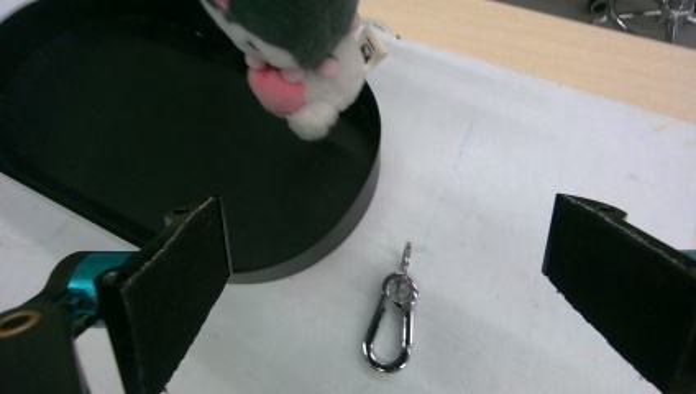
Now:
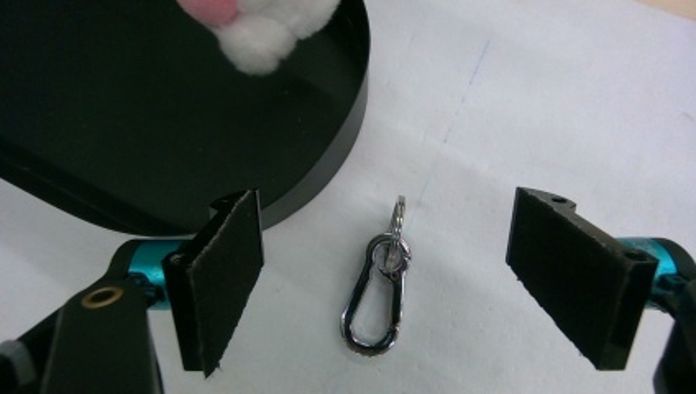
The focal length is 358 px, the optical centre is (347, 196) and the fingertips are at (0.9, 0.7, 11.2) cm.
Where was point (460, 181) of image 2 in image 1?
[455, 230]
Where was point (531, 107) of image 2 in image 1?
[508, 172]
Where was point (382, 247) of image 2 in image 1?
[394, 283]
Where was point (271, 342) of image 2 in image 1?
[306, 364]
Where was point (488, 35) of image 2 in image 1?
[472, 118]
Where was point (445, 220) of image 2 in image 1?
[445, 262]
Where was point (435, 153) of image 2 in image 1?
[435, 208]
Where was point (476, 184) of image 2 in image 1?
[468, 233]
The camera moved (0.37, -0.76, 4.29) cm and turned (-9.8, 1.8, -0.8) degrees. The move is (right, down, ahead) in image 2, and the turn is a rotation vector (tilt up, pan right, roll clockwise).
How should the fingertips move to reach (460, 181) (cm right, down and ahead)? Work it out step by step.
Match in image 1: (455, 230)
Lens distortion: small
Without the rotation = (455, 230) rotated by (9.8, -1.8, 0.8) degrees = (443, 170)
Shift in x = 443 - 460 = -17 px
Pixels from centre = 443 - 347 = 96 px
Depth = (focal length × move right - pixels from centre × move ahead) / shift = (358 × 0.37 - 96 × 4.29) / (-17) = (132.46 - 411.84) / (-17) = -279.38 / (-17) = 16.4 cm
Right of the camera = (x - centre x) × depth / focal length = (460 - 347) × 16.4 / 358 = 5.2 cm
Down from the camera = (y - centre y) × depth / focal length = (181 - 196) × 16.4 / 358 = -0.7 cm
Offset = (right, down, depth) - fingertips = (5.2, -0.7, 16.4) - (0.9, 0.7, 11.2) = (4.3, -1.4, 5.2) cm
Between the fingers? no
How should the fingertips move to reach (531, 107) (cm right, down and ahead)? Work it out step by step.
Match in image 1: (508, 172)
Lens distortion: small
Without the rotation = (508, 172) rotated by (9.8, -1.8, 0.8) degrees = (499, 112)
Shift in x = 499 - 531 = -32 px
Pixels from centre = 499 - 347 = 152 px
Depth = (focal length × move right - pixels from centre × move ahead) / shift = (358 × 0.37 - 152 × 4.29) / (-32) = (132.46 - 652.08) / (-32) = -519.62 / (-32) = 16.2 cm
Right of the camera = (x - centre x) × depth / focal length = (531 - 347) × 16.2 / 358 = 8.3 cm
Down from the camera = (y - centre y) × depth / focal length = (107 - 196) × 16.2 / 358 = -4.0 cm
Offset = (right, down, depth) - fingertips = (8.3, -4.0, 16.2) - (0.9, 0.7, 11.2) = (7.4, -4.7, 5.0) cm
Between the fingers? no
